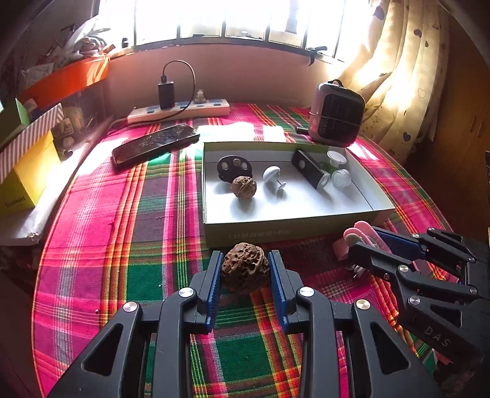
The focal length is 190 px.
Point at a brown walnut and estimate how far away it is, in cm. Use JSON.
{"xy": [245, 267], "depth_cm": 10.1}
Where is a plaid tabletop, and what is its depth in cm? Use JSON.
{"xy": [122, 239], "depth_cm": 17.1}
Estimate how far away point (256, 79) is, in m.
0.51
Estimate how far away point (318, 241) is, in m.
0.19
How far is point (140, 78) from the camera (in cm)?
41.0
